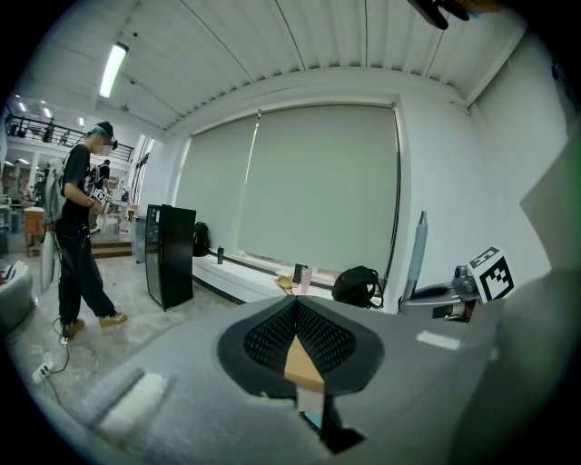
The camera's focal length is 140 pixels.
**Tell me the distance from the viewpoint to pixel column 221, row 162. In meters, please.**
Looks like 1.77 m.

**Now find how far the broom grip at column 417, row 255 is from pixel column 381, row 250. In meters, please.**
It comes to 1.17 m.

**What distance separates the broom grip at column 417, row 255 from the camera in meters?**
Maybe 0.18 m.

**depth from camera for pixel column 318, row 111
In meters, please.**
It's about 1.31 m away.

